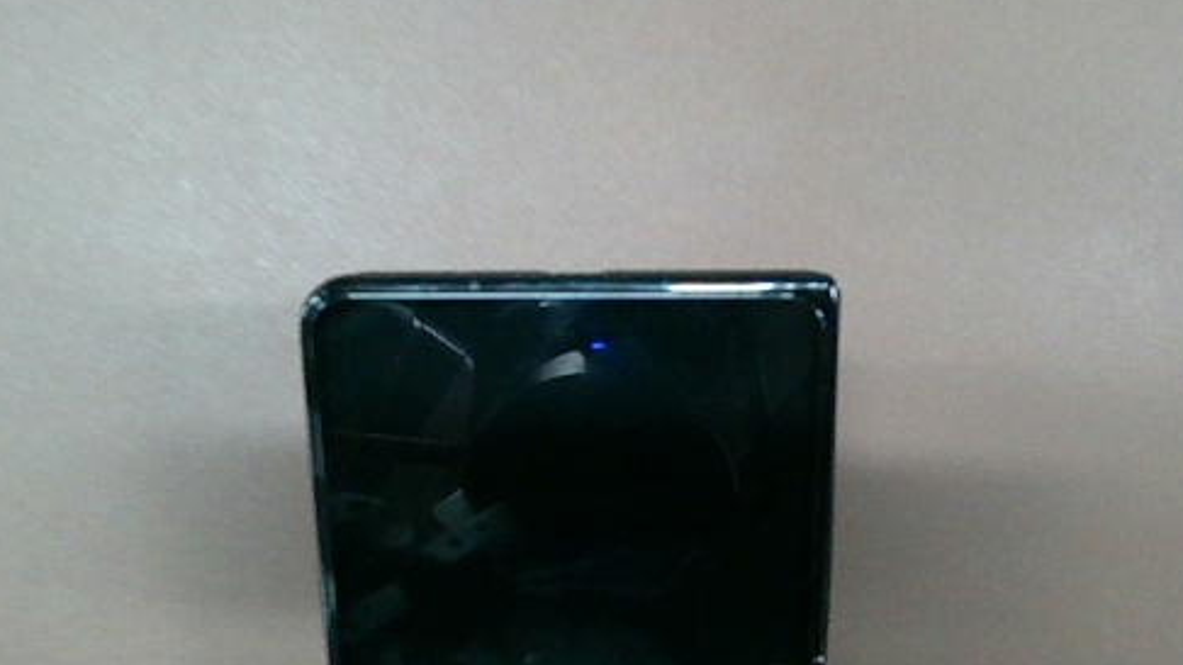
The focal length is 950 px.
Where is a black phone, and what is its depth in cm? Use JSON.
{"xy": [575, 468], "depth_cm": 12.7}
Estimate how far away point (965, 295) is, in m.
0.186
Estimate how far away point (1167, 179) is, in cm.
19.2
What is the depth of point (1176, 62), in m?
0.190
